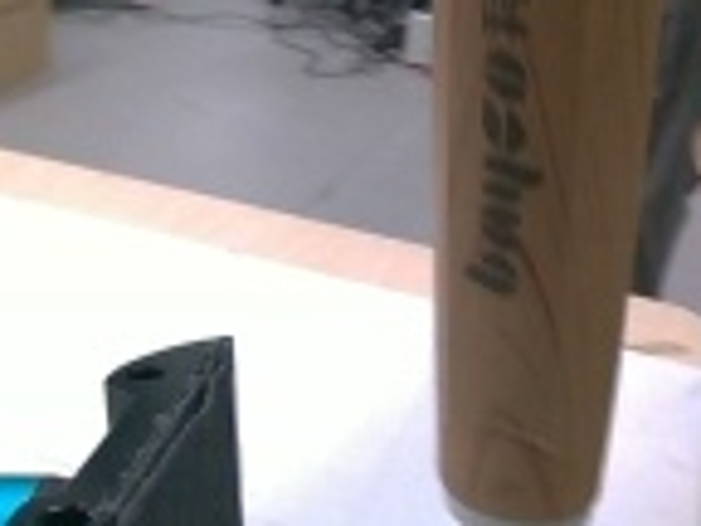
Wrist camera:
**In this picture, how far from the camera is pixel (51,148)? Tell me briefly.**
I'd estimate 2.46m.

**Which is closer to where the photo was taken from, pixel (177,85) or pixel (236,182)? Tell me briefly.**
Pixel (236,182), it seems.

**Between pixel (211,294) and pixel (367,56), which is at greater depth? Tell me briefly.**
It would be pixel (367,56).

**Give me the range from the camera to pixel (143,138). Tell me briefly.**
Maybe 2.60m.

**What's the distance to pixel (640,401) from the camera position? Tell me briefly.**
It's 0.47m away.

